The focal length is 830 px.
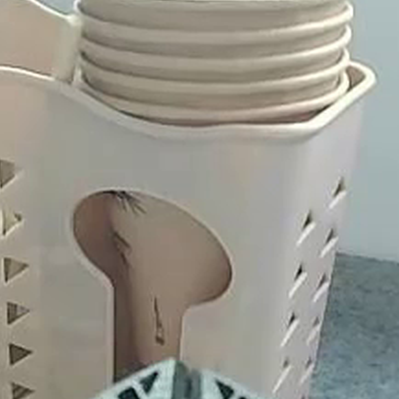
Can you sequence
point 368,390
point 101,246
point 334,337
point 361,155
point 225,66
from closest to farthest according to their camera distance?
point 225,66 → point 101,246 → point 368,390 → point 334,337 → point 361,155

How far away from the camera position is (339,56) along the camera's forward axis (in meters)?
0.213

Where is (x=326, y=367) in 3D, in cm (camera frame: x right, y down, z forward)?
(5.9, 7.8, 38.1)

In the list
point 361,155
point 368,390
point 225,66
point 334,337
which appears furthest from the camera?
point 361,155

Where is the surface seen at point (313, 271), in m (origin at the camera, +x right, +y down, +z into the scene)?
(0.033, 0.021, 0.239)

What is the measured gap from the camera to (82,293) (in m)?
0.241

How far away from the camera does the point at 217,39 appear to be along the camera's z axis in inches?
7.55

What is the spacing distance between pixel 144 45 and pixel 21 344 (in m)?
0.112

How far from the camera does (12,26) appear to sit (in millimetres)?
303

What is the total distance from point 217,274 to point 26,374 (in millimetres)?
84

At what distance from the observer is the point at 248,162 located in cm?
19.9

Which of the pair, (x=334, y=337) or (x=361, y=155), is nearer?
(x=334, y=337)

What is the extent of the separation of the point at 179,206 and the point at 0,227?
0.063 m

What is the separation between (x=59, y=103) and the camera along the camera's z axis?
215mm

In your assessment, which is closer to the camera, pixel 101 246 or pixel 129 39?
pixel 129 39

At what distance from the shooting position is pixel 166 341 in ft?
0.788

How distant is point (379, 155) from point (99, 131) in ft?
0.912

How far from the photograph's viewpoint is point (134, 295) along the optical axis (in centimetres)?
24.0

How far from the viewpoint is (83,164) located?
0.220 m

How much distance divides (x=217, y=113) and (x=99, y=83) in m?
0.033

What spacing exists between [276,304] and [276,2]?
0.259 feet

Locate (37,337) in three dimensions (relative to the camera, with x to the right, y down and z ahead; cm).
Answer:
(-5.0, 4.3, 25.7)
